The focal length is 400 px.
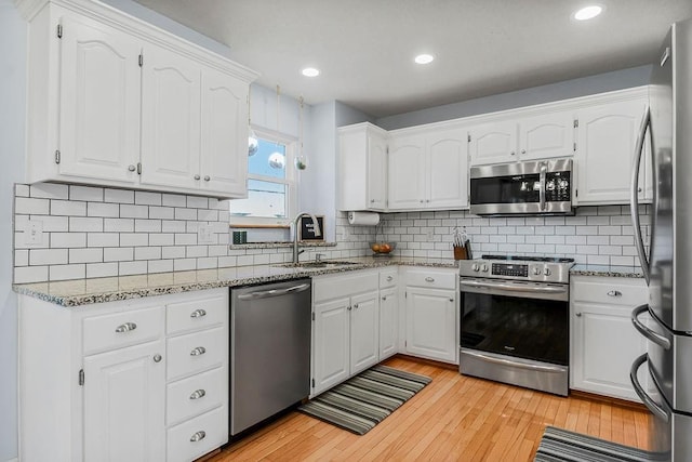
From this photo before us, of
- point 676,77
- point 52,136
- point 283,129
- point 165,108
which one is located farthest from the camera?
point 283,129

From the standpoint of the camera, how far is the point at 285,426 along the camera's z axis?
2471 mm

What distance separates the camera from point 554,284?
9.76 ft

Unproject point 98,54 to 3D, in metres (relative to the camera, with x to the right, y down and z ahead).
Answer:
(-1.23, -0.88, 1.98)

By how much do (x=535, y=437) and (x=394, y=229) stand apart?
2595 mm

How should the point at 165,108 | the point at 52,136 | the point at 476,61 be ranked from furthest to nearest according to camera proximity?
the point at 476,61 → the point at 165,108 → the point at 52,136

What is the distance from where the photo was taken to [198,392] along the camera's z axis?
2021 mm

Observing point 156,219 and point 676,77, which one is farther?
point 156,219

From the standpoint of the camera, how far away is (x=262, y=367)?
7.69ft

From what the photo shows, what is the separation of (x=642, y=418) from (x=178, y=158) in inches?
135

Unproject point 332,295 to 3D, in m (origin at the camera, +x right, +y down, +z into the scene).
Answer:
(-0.10, 0.48, 2.92)

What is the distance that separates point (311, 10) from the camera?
2424 millimetres

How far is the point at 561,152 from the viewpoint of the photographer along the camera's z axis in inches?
128

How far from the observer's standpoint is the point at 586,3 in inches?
91.9

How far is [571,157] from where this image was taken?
321 centimetres

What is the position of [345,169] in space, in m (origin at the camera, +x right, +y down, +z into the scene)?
(-0.01, -0.63, 4.06)

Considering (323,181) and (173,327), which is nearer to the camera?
(173,327)

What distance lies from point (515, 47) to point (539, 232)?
1634 millimetres

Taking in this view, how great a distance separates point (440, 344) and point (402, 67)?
2.40 metres

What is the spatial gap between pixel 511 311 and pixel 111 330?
274 cm

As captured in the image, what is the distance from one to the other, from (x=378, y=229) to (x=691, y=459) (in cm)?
359

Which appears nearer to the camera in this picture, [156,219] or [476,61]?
[156,219]

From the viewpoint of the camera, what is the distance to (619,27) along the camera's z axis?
2596 millimetres
